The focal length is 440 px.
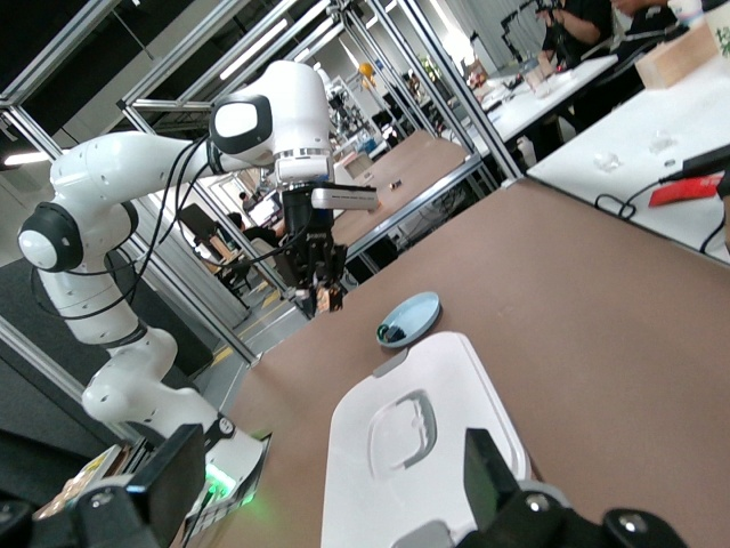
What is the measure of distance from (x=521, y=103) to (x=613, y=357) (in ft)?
7.140

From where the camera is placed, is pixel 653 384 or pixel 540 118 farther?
pixel 540 118

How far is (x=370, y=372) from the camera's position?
40.98 inches

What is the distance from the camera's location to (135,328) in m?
0.898

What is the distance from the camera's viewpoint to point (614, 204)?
94.7 cm

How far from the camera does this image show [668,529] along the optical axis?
95 mm

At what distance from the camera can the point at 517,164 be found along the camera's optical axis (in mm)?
1474

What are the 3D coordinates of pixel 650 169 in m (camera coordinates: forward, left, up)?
(0.971, -0.628, 0.236)

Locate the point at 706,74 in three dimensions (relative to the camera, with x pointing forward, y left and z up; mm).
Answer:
(1180, -913, 541)

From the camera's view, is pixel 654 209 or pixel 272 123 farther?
pixel 654 209

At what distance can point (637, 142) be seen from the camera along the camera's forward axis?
1120 mm

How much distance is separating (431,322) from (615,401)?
491 millimetres

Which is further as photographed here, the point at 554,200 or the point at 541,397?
the point at 554,200

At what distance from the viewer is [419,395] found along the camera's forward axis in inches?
22.15

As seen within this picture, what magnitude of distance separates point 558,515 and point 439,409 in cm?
43.1

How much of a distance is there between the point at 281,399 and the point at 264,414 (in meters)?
0.064

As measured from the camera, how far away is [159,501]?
0.118 m

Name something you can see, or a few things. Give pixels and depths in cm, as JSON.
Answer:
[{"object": "box", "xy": [376, 486], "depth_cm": 47.9}]
